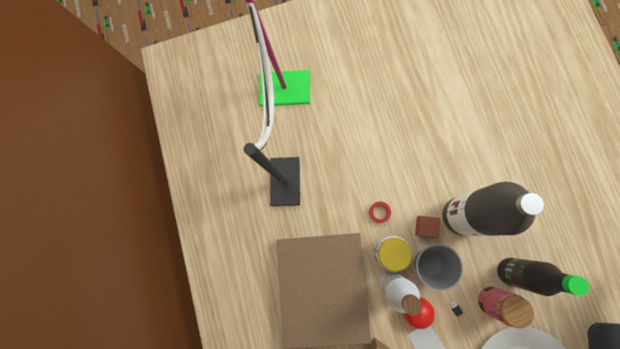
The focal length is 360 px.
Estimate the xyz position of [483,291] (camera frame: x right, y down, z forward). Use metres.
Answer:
(0.370, 0.249, 0.772)

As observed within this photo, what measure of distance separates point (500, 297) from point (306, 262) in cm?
38.8

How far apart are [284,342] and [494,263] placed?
48.8 centimetres

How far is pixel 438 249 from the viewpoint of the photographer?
76.6 cm

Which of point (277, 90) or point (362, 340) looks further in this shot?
point (277, 90)

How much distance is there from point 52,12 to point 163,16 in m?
1.143

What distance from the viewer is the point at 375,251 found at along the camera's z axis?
2.512 ft

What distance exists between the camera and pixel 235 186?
878 mm

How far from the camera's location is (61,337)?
1.745 feet

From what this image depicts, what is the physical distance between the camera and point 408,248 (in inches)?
28.44

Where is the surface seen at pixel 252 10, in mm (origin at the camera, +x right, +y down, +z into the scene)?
(-92, -261, 574)

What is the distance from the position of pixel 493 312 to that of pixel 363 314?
0.252 metres

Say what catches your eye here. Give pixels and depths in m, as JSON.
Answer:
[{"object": "cup", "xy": [439, 266], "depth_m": 0.800}, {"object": "bottle", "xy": [400, 293], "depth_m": 0.626}]

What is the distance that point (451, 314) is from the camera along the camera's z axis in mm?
785

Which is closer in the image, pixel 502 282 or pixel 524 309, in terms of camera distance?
pixel 524 309

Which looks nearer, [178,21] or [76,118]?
[76,118]

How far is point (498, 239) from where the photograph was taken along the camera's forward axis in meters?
0.802

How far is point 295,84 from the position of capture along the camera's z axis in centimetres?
89.2
